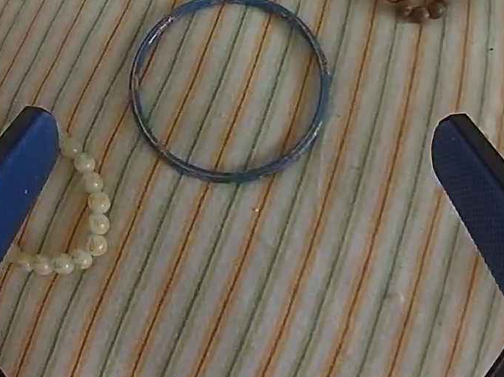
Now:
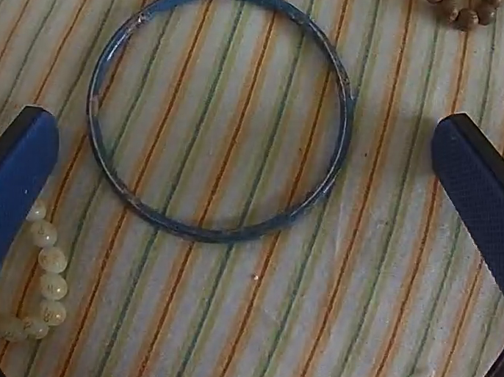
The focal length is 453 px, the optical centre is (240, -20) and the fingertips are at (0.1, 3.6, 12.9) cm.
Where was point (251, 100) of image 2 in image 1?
[253, 77]
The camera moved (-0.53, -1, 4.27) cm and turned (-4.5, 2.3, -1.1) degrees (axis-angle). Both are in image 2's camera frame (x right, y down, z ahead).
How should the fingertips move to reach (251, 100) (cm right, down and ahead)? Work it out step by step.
Same point in image 1: (253, 77)
Lens distortion: small
With the camera's turn undone = (253, 77) rotated by (4.5, -2.3, 1.1) degrees = (233, 40)
Disparity in y = 40 - 100 = -60 px
Pixels from centre = 40 - (-20) = 60 px
Depth = (focal length * move down - pixels from centre * move ahead) / disparity = (453 * (-1) - 60 * 4.27) / (-60) = (-453 - 256.2) / (-60) = -709.2 / (-60) = 11.8 cm
Right of the camera = (x - centre x) * depth / focal length = (251 - 240) * 11.8 / 453 = 0.3 cm
Down from the camera = (y - centre y) * depth / focal length = (100 - (-20)) * 11.8 / 453 = 3.1 cm
Offset = (right, down, depth) - fingertips = (0.3, 3.1, 11.8) - (0.1, 3.6, 12.9) = (0.2, -0.5, -1.1) cm
Would the fingertips close on that exact spot? yes
